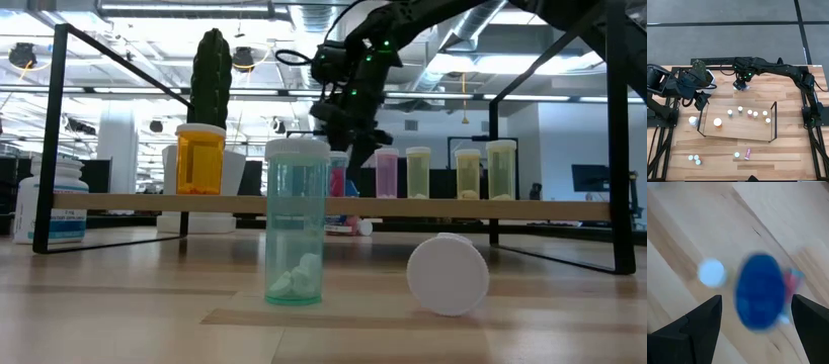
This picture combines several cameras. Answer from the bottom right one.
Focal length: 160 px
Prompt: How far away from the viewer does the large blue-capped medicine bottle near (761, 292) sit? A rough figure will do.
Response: The depth is 12 cm.

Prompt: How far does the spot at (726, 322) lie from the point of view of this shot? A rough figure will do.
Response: I'd say 22 cm.

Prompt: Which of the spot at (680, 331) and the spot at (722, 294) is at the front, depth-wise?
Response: The spot at (680, 331) is closer.

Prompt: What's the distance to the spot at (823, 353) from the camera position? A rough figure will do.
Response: Roughly 7 cm from the viewpoint.

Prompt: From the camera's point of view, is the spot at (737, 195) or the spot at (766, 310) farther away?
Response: The spot at (737, 195), by depth.

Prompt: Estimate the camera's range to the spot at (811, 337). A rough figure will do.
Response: About 8 cm from the camera.

